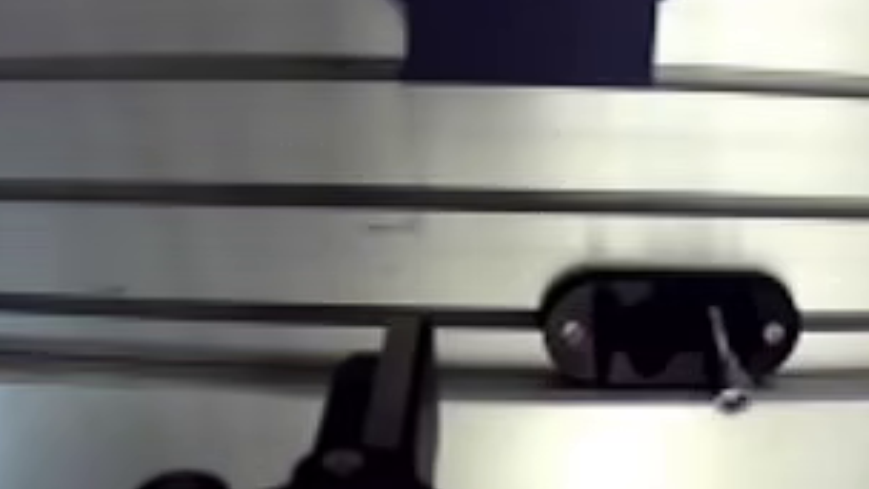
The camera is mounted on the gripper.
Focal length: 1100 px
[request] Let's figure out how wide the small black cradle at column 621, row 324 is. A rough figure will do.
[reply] About 48 millimeters
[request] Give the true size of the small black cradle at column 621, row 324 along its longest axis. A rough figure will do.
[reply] About 105 millimeters
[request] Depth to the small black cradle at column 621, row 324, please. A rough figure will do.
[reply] About 424 millimeters
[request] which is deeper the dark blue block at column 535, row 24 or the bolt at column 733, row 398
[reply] The bolt
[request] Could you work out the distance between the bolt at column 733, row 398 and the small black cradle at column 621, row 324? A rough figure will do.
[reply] About 55 millimeters
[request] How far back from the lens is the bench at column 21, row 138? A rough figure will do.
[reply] About 399 millimeters
